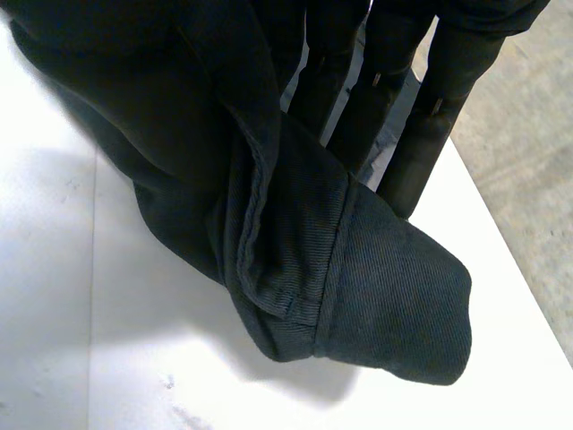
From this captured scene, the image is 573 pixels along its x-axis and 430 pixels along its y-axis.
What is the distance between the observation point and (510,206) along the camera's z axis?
51.3cm

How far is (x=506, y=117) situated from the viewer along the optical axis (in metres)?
0.533

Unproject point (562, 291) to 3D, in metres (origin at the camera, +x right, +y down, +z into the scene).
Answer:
(0.358, 0.102, 0.447)

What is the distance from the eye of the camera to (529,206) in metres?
0.494

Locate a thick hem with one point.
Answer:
(331, 270)

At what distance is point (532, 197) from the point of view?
494 mm

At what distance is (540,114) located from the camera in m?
0.501

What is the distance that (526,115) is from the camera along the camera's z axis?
51.3 centimetres

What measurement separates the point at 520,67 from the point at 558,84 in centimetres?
6.1

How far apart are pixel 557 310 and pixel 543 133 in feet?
0.793

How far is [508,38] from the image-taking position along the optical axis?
546 mm

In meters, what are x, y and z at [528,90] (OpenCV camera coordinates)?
(0.363, -0.179, 0.516)

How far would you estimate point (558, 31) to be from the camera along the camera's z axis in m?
0.499
